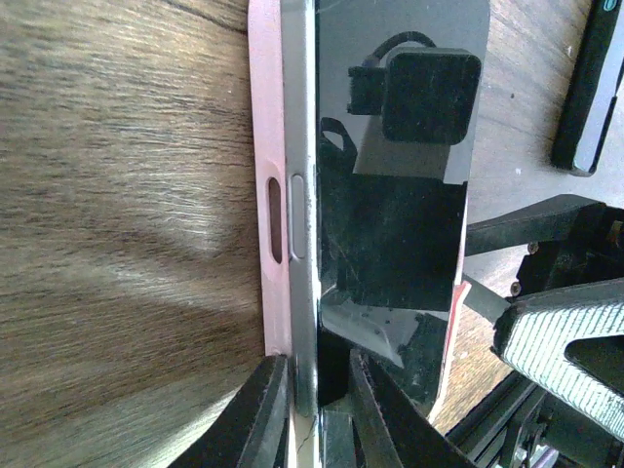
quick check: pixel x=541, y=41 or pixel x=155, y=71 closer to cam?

Pixel x=155, y=71.

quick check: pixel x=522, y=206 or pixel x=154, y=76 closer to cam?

Pixel x=154, y=76.

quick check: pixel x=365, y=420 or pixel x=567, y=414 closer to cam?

Pixel x=365, y=420.

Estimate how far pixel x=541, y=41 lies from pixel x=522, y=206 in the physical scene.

About 86 millimeters.

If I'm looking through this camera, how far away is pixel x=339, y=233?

About 86 millimeters.

